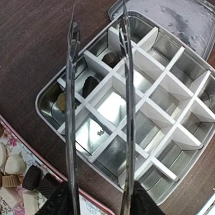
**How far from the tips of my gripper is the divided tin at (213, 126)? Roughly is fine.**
Around 15 centimeters, I'd say.

